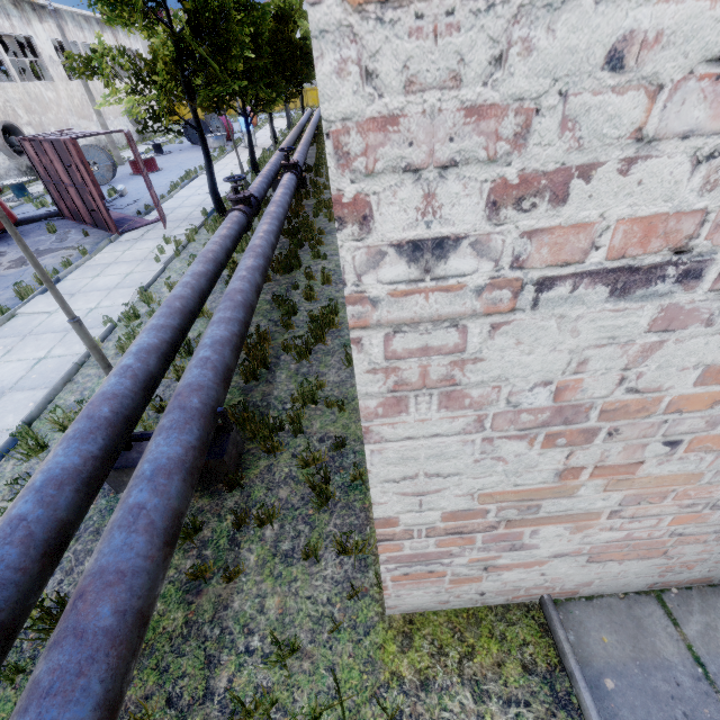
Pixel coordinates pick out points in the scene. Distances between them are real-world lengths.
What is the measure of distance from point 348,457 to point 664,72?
4473 mm

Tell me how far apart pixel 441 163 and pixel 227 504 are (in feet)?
14.8

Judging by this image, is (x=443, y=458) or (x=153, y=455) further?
(x=153, y=455)

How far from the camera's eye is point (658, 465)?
2057 mm

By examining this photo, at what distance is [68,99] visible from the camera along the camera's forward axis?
28.6m

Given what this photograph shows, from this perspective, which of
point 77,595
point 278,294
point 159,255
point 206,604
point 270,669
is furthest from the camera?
point 159,255

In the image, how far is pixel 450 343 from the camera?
4.71ft

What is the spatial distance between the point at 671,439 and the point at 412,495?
1409 millimetres

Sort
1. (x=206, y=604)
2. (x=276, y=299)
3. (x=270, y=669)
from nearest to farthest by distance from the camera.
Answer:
(x=270, y=669) < (x=206, y=604) < (x=276, y=299)

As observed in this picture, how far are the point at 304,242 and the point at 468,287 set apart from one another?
10.7 metres

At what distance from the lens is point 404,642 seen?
10.5 feet

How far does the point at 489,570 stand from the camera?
2.87 m

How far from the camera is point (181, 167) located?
24.3 m

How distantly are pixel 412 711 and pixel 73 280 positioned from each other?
1261cm

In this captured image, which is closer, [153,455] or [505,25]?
[505,25]

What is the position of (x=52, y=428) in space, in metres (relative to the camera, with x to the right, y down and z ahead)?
(-4.67, 1.03, 5.47)

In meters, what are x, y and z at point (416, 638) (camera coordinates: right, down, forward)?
(0.51, 2.49, 3.22)

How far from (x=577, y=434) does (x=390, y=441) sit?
0.96 m

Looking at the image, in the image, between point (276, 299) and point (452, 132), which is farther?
point (276, 299)

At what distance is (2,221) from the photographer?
4.74 m

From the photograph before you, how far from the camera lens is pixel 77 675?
7.25 feet

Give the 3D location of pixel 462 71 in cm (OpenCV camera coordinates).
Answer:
(26, -72, 90)

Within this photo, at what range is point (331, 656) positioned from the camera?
317cm
